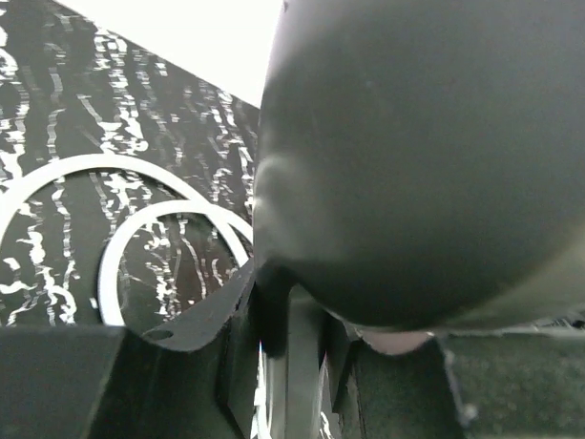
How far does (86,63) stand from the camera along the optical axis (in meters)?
0.467

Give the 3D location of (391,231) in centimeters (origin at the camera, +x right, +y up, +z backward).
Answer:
(1.6, -0.2, -6.1)

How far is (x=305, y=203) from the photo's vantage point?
0.250 feet

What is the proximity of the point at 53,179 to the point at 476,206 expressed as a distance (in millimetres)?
397

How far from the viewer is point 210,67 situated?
2.141ft

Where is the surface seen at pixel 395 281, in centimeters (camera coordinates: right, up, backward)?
(1.7, -1.0, -6.2)

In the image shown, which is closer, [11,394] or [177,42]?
[11,394]

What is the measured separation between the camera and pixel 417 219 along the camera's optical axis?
0.057 metres

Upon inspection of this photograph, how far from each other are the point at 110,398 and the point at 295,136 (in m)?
0.057

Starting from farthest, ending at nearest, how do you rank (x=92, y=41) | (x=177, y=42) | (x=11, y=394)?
(x=177, y=42) → (x=92, y=41) → (x=11, y=394)

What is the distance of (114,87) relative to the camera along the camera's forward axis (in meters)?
0.483

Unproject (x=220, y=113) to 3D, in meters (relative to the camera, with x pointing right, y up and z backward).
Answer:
(-0.124, 0.185, -0.648)

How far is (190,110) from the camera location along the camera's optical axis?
586mm

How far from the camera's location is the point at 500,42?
4.6cm

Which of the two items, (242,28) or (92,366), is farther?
(242,28)

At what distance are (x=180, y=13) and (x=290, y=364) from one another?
593 mm

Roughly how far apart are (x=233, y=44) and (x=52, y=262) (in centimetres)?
46.4

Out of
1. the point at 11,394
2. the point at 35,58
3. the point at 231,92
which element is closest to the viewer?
the point at 11,394

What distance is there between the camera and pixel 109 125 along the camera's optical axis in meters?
0.443

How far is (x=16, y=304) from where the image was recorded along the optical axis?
283 mm

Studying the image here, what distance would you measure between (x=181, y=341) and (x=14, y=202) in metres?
0.330

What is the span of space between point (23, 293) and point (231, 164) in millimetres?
356

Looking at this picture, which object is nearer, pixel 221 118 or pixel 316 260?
pixel 316 260
